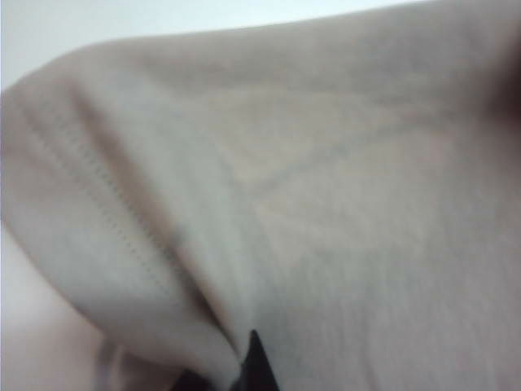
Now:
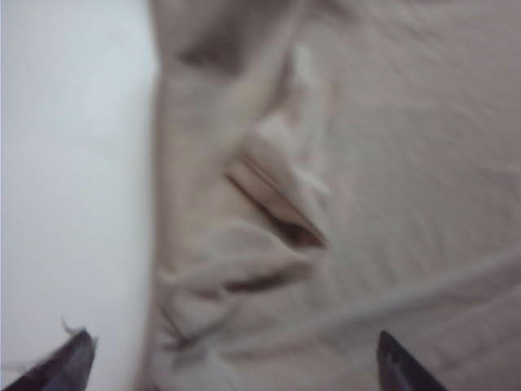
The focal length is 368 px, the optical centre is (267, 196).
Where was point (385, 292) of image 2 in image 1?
out of view
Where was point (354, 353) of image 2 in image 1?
out of view
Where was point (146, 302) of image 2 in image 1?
out of view
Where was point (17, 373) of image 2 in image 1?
out of view
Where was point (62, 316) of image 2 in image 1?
out of view
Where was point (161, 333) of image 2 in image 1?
out of view
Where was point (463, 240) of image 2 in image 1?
out of view
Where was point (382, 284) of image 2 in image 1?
out of view
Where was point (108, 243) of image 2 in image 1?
out of view
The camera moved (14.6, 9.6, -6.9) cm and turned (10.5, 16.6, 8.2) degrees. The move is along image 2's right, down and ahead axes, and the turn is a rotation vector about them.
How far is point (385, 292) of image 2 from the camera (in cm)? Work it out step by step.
Match in image 1: out of view, so can't triangulate
Depth by eye ≈ 23.6 cm
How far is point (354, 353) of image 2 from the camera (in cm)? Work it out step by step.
Match in image 1: out of view, so can't triangulate
Depth by eye ≈ 22.3 cm
